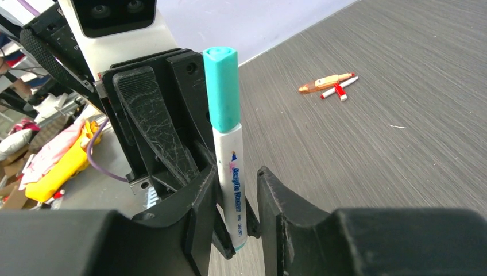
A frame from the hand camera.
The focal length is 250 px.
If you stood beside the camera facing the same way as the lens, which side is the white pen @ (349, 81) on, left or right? right
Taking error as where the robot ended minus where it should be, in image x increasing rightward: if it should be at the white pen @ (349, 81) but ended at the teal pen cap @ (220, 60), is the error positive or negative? negative
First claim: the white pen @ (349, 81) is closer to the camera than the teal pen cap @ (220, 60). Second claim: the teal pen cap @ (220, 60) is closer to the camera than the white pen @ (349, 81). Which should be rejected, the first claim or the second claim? the first claim
